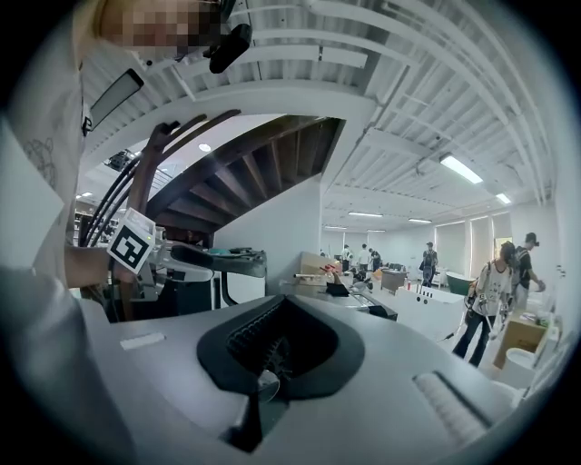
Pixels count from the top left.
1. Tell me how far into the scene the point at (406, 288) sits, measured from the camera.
~2.47 metres
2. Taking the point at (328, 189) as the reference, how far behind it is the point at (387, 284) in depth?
~1.17 metres
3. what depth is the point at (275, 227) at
~2.19 metres
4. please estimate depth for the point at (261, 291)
~0.98 metres
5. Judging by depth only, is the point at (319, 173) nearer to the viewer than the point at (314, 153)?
no
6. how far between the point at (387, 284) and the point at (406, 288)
~1.47 metres
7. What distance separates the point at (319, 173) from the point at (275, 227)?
~1.19 metres
